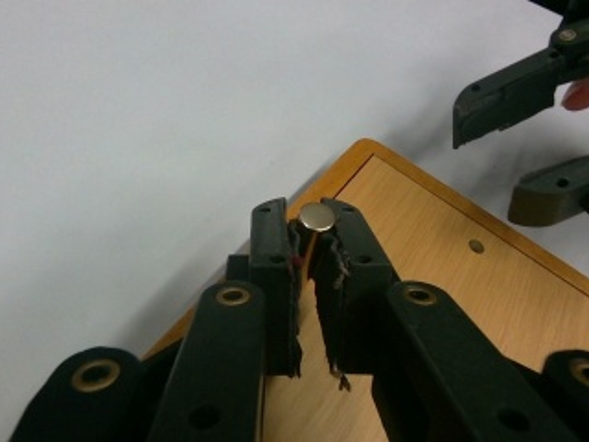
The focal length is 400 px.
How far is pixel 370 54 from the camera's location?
9.71 inches

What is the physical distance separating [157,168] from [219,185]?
0.025 metres

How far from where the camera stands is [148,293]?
0.125 meters

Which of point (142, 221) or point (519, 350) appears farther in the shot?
point (142, 221)

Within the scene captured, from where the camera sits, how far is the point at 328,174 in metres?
0.144

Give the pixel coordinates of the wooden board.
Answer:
(464, 304)

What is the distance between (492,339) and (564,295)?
0.047 metres

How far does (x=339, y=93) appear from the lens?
21.5 centimetres

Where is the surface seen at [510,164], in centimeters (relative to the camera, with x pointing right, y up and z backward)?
(11.2, 2.9, -21.5)

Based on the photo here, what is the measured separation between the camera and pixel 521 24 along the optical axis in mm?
330

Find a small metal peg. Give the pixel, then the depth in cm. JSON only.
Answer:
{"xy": [317, 216], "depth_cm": 8.5}

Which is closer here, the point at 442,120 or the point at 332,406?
the point at 332,406

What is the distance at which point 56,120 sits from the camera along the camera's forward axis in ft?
0.509

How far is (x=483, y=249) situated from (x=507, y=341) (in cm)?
3.9

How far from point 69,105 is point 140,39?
6.1 cm

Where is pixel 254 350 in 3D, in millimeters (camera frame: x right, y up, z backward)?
(-5, -18, -54)

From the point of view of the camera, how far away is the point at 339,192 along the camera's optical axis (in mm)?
139

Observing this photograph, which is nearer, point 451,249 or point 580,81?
point 451,249

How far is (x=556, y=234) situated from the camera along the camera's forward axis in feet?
0.631
